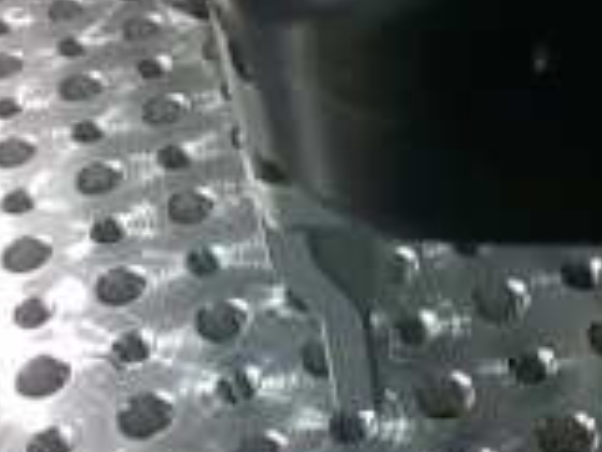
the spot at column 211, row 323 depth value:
0.190 m.
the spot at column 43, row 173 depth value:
0.223 m.
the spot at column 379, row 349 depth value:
0.176 m.
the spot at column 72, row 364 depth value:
0.189 m.
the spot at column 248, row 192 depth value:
0.208 m.
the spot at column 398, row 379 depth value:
0.172 m.
